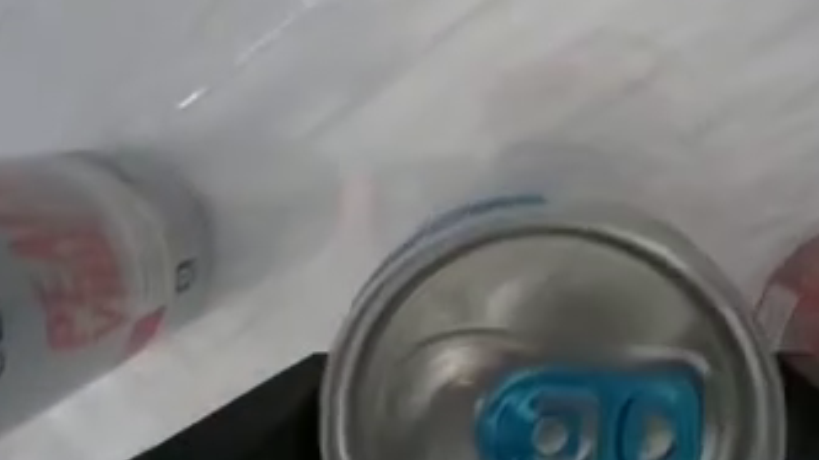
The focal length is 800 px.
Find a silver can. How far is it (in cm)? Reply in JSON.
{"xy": [554, 434], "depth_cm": 8.9}
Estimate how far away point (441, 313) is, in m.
0.091
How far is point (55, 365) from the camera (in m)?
0.155
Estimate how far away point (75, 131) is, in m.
0.228
